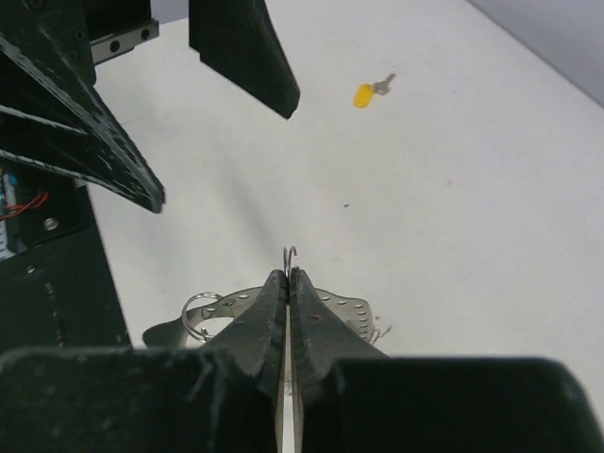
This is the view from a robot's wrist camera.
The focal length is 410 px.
Q: The spot at pixel column 105, row 315 — depth, in meters? No need to be exact. Answer in a sentence.
A: I'd estimate 0.41 m.
Q: How far from the camera would you say the spot at pixel column 407, row 431 is, in meters? No need to be exact. Tell me briefly.
A: Somewhere near 0.03 m.
Q: How far back is the spot at pixel column 455, row 167 relative to the spot at pixel column 153, row 271, as seen by the camera, in meters? No need to be exact. Tell me briefly.
A: By about 0.10 m.
Q: the depth at the spot at pixel column 94, row 315, in meters? No need to be exact. Tell me briefly.
A: 0.41 m, roughly.
